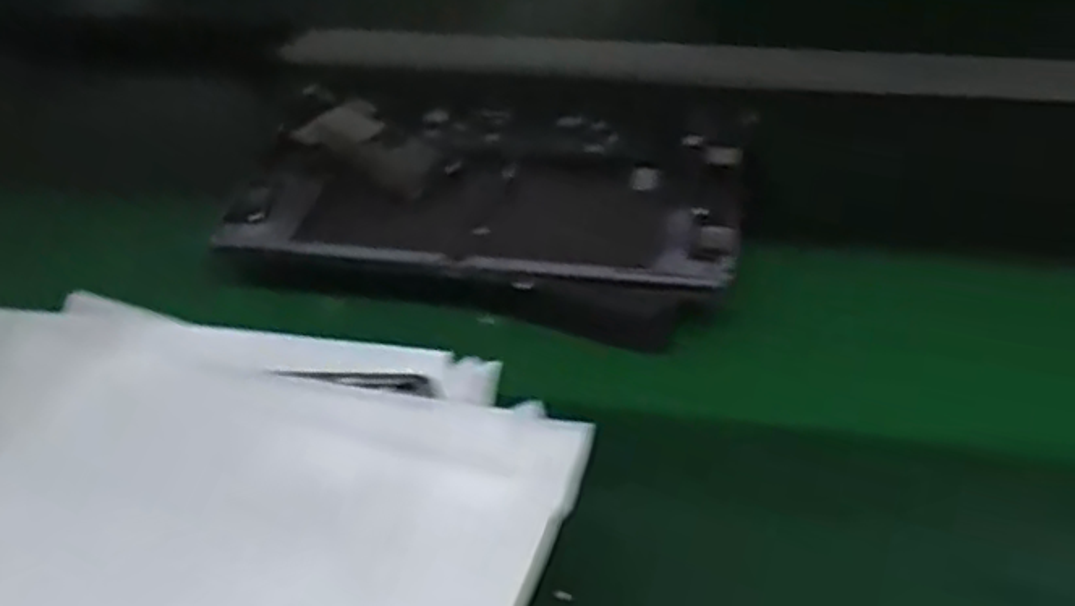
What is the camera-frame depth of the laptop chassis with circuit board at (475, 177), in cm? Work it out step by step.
Edges: (231, 201), (740, 228)
Real size across the line of sight ≈ 26.5 cm
Apparent size = √((740 − 231)² + (228 − 201)²) = 510 px
Focal length ≈ 980 px
Distance from the camera = focal length × real size ÷ apparent size = 980 × 26.5 ÷ 510 = 50.9 cm
